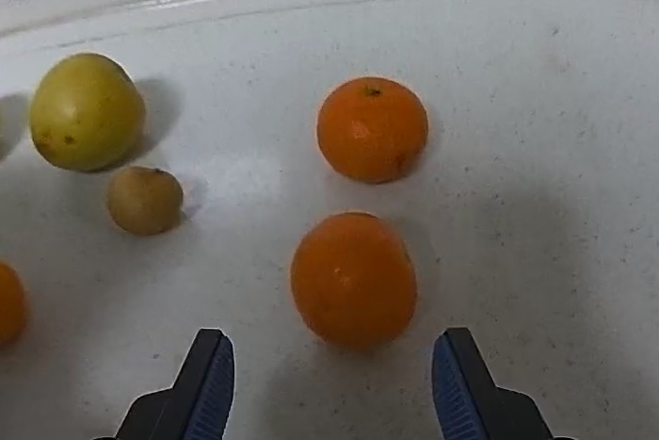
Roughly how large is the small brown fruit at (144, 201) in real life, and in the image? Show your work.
Physical span ≈ 2.5 cm
Endpoints: (144, 167), (144, 236)
Apparent span = 236 − 167 = 69 px
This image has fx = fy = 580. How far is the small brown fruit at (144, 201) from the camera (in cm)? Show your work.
Depth = focal length × physical span ÷ apparent span = 580 × 2.5 ÷ 69 = 21.0 cm
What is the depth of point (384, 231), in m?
0.162
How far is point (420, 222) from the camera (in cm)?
20.7
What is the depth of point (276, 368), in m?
0.174
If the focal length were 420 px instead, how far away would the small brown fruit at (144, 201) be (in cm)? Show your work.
Depth = focal length × physical span ÷ apparent span = 420 × 2.5 ÷ 69 = 15.2 cm
